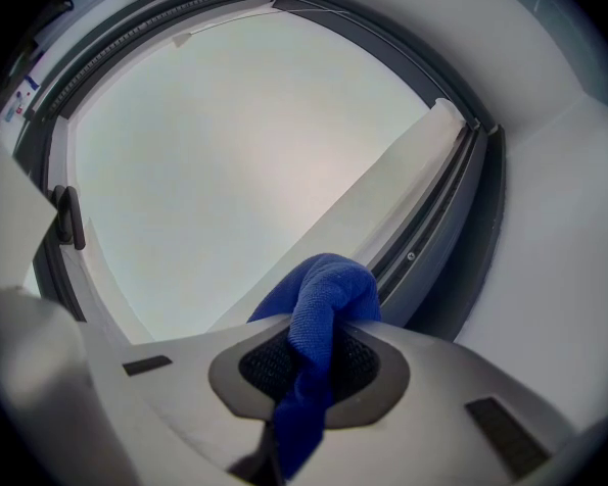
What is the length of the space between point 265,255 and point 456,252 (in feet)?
0.635

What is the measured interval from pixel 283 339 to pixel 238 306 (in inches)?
3.89

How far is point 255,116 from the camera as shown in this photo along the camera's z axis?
6.46 inches

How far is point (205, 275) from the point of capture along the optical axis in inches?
6.05

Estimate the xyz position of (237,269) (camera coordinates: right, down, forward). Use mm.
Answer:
(-72, 28, 160)

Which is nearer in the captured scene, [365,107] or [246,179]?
[246,179]

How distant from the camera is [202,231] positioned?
15.4cm

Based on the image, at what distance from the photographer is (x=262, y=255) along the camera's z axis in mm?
164

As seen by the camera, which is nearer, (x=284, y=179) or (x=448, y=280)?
(x=448, y=280)

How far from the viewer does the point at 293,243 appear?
6.67 inches

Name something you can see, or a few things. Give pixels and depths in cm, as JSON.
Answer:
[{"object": "blue cloth", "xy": [316, 311], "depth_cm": 8.6}]

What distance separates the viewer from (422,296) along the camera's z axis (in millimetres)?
101

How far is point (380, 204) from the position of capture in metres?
0.180

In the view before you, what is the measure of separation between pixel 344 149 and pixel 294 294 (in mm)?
188

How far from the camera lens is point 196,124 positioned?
151 millimetres

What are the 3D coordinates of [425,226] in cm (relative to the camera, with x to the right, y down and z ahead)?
(12.0, -1.6, 12.7)

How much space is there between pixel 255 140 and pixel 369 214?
0.167 m

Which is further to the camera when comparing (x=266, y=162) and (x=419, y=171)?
(x=419, y=171)
